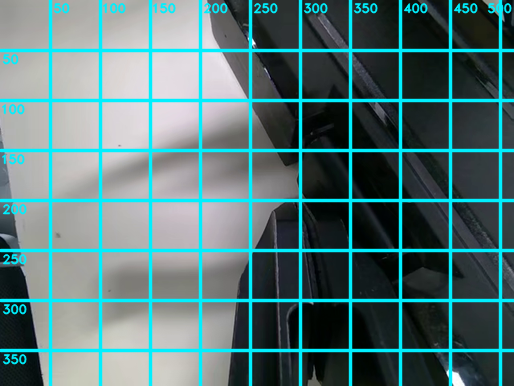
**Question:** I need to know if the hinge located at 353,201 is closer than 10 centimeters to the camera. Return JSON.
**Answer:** {"value": true}

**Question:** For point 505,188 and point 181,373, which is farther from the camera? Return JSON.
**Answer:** {"value": "point 181,373"}

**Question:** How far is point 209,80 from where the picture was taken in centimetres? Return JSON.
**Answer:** {"value_cm": 12.1}

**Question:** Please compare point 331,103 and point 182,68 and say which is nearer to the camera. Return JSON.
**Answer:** {"value": "point 331,103"}

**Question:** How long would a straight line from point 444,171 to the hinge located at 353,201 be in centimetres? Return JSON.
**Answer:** {"value_cm": 2.0}

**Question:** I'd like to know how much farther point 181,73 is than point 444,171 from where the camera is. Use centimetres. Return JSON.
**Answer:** {"value_cm": 5.6}

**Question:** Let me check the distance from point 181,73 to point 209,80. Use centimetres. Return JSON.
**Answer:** {"value_cm": 1.2}

